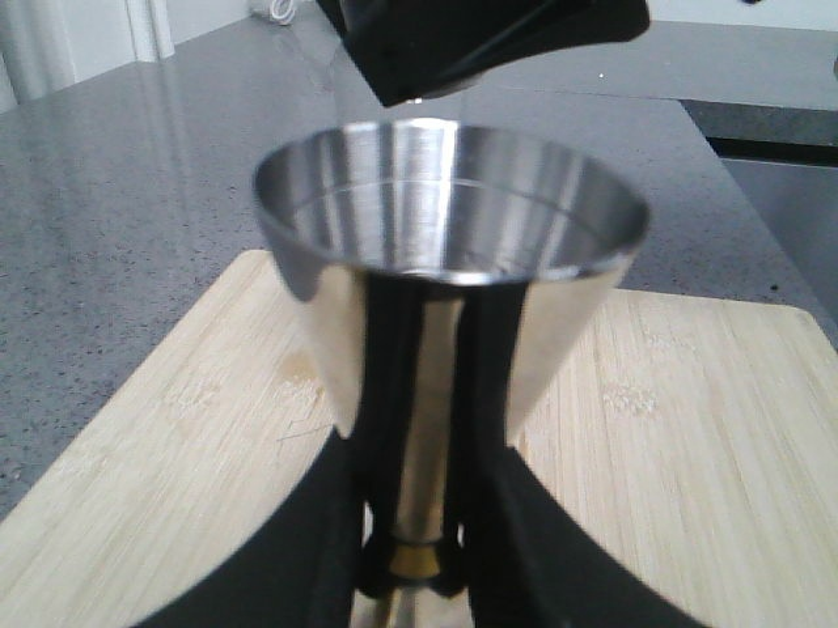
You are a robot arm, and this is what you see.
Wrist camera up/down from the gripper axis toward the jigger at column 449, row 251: Up.
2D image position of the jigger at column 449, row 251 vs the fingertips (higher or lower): Higher.
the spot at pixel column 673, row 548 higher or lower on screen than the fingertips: Lower.
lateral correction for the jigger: Right 0.5 cm.
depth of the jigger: 10.3 cm.
